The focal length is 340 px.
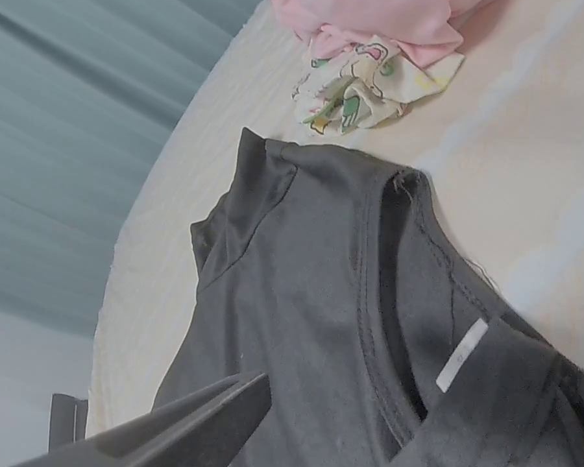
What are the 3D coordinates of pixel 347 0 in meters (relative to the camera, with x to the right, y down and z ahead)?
(0.022, -0.127, 0.160)

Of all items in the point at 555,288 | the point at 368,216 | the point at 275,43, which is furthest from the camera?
the point at 275,43

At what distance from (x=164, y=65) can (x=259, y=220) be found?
143.3 centimetres

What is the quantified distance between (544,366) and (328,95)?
0.190 meters

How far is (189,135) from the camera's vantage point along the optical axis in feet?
2.803

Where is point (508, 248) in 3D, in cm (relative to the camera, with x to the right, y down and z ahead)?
(8.1, 0.7, 11.0)

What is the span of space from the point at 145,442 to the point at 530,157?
0.504 feet

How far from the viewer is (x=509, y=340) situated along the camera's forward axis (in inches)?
3.56

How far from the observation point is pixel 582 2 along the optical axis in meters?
0.102

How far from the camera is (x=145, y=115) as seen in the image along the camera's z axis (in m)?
1.541

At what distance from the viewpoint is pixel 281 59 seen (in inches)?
17.93

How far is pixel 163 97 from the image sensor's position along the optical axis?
58.88 inches

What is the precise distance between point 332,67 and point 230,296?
192mm

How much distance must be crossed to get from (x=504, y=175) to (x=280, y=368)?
165mm

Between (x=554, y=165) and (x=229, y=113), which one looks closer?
(x=554, y=165)

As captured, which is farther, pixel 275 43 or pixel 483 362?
pixel 275 43

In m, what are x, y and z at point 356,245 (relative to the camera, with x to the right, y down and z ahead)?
(0.031, 0.006, 0.161)

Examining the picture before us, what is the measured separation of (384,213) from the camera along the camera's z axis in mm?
147

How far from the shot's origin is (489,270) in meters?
0.114

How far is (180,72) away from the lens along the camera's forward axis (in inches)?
56.39

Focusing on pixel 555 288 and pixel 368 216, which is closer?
pixel 555 288

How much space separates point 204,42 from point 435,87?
1471mm

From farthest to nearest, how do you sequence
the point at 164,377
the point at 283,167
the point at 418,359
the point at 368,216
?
the point at 164,377 > the point at 283,167 > the point at 368,216 > the point at 418,359
